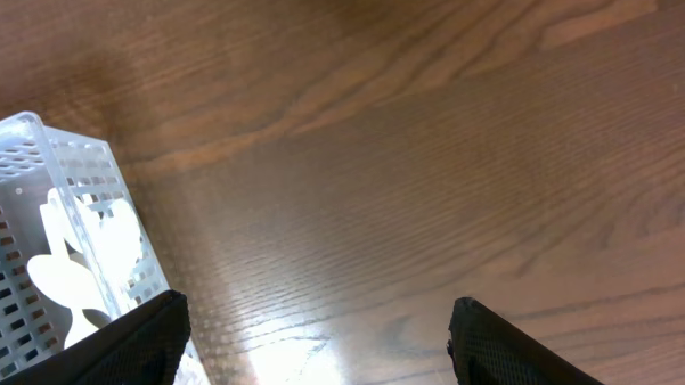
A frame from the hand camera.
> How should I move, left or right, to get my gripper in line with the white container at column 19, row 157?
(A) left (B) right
A
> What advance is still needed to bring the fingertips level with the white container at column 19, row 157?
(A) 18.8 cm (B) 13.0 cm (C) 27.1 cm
A
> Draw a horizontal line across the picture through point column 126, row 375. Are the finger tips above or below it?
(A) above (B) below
A
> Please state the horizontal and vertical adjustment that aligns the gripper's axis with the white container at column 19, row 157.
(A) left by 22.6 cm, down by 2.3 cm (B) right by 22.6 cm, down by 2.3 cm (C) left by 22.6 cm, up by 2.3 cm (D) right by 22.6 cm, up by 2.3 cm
A
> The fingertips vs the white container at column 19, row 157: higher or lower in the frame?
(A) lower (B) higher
A
